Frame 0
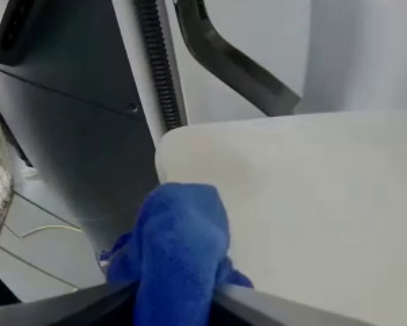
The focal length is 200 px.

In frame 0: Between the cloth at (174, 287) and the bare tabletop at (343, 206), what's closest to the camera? the cloth
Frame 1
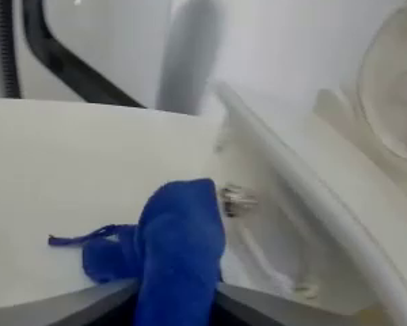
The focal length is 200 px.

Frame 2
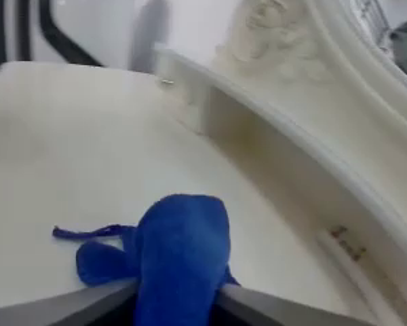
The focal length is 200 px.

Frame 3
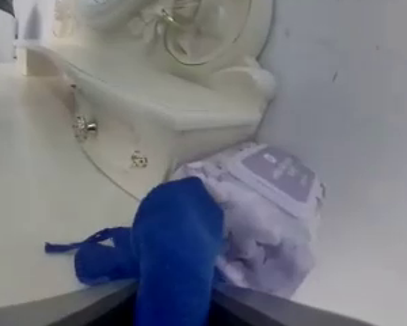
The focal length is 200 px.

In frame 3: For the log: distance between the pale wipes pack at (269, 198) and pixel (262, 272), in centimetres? 4 centimeters
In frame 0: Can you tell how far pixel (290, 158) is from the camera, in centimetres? 19 centimeters
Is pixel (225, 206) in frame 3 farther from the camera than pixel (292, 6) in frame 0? no
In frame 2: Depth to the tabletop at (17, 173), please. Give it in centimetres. 13 centimeters
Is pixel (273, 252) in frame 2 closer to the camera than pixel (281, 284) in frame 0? no
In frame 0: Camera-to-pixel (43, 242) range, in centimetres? 85 centimeters
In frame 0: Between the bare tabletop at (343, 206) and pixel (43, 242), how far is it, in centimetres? 126 centimeters
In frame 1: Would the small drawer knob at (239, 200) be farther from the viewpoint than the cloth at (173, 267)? yes
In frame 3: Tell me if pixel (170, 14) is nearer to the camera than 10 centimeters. no
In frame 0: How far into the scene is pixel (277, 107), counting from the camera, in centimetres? 40 centimeters
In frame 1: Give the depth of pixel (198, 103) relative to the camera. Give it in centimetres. 54 centimeters
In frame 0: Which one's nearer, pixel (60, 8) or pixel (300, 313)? pixel (300, 313)
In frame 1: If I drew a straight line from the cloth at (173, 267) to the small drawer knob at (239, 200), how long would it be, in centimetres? 7 centimeters
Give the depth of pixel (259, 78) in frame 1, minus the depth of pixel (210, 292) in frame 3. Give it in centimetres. 26 centimeters
